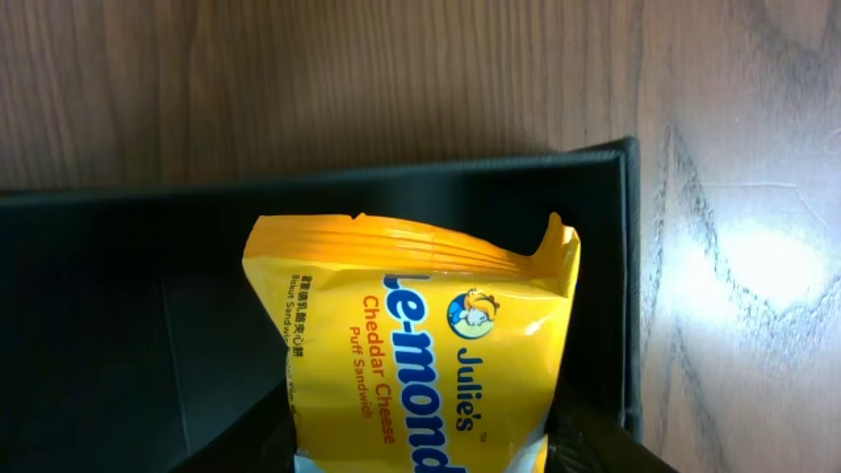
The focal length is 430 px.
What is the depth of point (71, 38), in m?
0.188
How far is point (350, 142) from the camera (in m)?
0.176
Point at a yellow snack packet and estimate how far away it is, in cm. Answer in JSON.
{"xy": [418, 314], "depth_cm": 7.0}
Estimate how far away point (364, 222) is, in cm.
8.3
